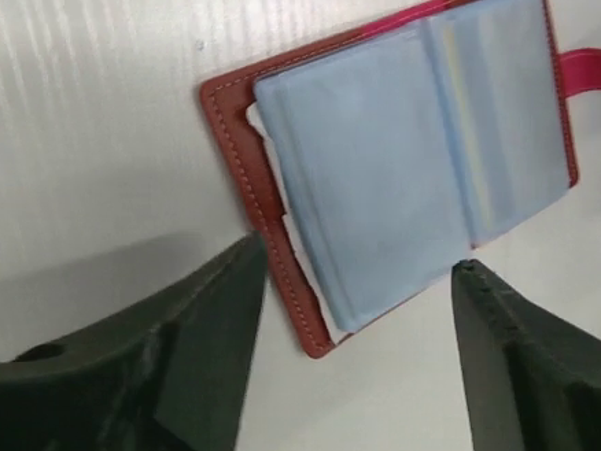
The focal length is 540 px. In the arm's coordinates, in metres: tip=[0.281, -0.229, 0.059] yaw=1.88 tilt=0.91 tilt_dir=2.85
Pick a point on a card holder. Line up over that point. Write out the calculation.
Card holder: pixel (397, 56)
Going straight down, the gripper lands at: (291, 243)
Offset right in the picture ≈ 0.040 m
Offset up in the picture ≈ 0.063 m
Picture right, in the arm's axes = (cos(yaw), sin(yaw)) = (cos(1.88), sin(1.88)) = (-0.304, 0.953)
Picture up, in the arm's axes = (-sin(yaw), cos(yaw)) = (-0.953, -0.304)
Move = offset right × picture right + offset up × picture up = 0.040 × (-0.304, 0.953) + 0.063 × (-0.953, -0.304) = (-0.072, 0.019) m
Target = tip + move = (0.281, -0.229) + (-0.072, 0.019) = (0.209, -0.210) m
Length of the move = √((-0.072)² + 0.019²) = 0.074 m
Lined up before the move (within 0.02 m)? 0.074 ≥ 0.02, so no
